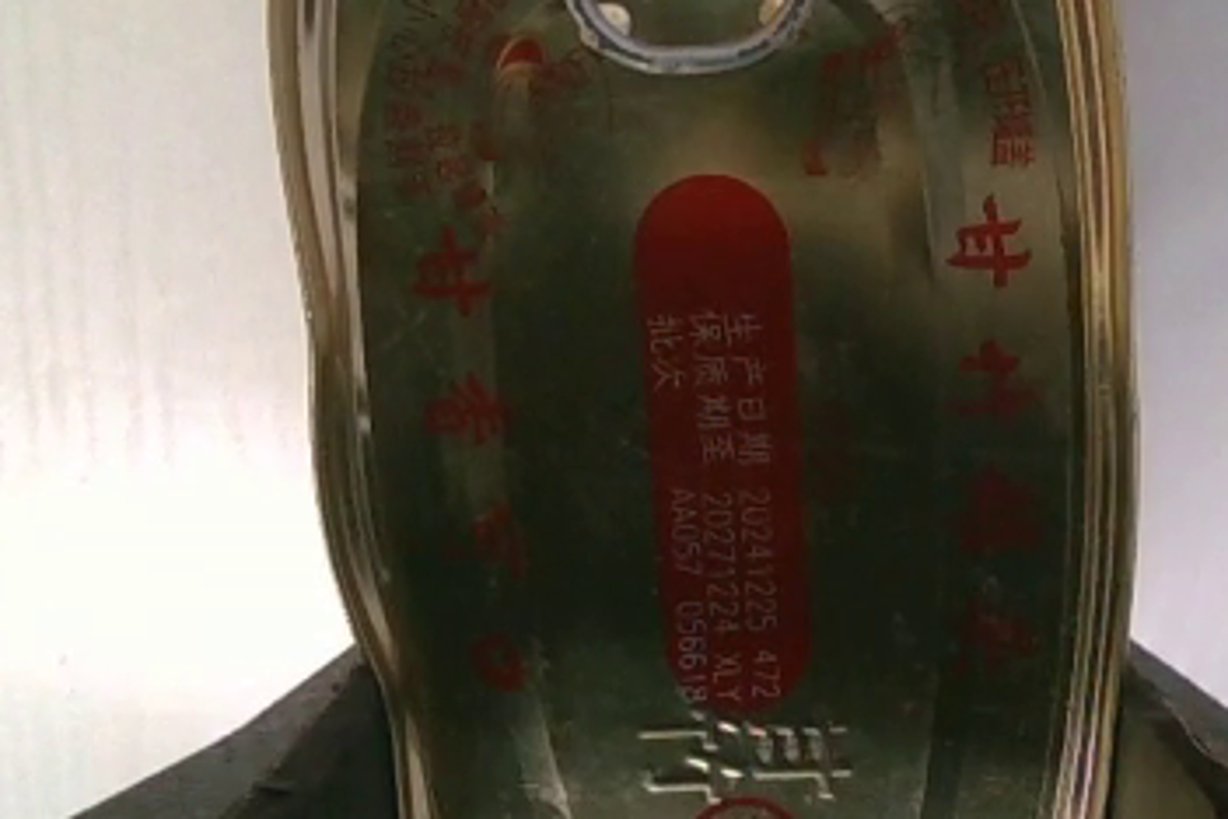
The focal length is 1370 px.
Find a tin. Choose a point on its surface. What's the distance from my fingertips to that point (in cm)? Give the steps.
Where the fingertips would meet: pixel (756, 651), depth ≈ 14.9 cm
Tin: pixel (697, 57), depth ≈ 10.5 cm
Ahead = object depth - fingertip depth = 10.5 - 14.9 = -4.4 cm
Right of the fingertips ≈ -0.4 cm
Down from the fingertips ≈ -5.0 cm
Distance = √(ahead² + right² + down²) = √((-4.4)² + (-0.4)² + (-5.0)²) = 6.7 cm
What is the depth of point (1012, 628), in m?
0.115
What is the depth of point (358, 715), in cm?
11.4
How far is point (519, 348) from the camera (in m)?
0.112
